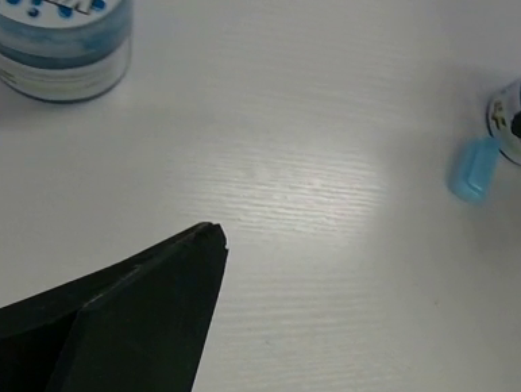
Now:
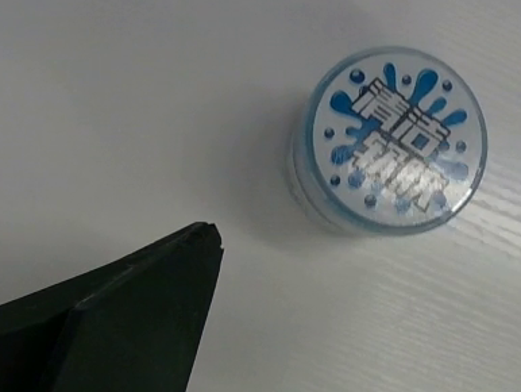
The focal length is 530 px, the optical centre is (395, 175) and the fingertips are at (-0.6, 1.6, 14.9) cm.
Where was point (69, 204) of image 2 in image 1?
out of view
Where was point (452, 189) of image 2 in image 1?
out of view
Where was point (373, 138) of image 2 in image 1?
out of view
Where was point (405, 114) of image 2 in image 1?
out of view
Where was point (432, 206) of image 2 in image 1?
[93, 9]
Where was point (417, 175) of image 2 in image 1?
out of view
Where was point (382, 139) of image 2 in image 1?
out of view
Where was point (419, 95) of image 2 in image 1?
out of view
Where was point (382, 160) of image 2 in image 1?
out of view
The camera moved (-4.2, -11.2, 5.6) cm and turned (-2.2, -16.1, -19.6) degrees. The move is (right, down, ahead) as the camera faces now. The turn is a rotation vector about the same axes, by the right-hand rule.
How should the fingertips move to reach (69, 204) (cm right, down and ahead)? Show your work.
In image 1: out of view, so can't triangulate
Depth ≈ 20.7 cm
Right of the camera ≈ -12.9 cm
Down from the camera ≈ 1.2 cm
Offset = (right, down, depth) - fingertips = (-12.9, 1.2, 20.7) - (-0.6, 1.6, 14.9) = (-12.3, -0.4, 5.8) cm
Between the fingers? no
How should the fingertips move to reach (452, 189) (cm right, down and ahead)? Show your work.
In image 1: out of view, so can't triangulate
Depth ≈ 17.6 cm
Right of the camera = (x - centre x) × depth / focal length = (452 - 395) × 17.6 / 530 = 1.9 cm
Down from the camera = (y - centre y) × depth / focal length = (189 - 175) × 17.6 / 530 = 0.5 cm
Offset = (right, down, depth) - fingertips = (1.9, 0.5, 17.6) - (-0.6, 1.6, 14.9) = (2.5, -1.1, 2.7) cm
Between the fingers? no
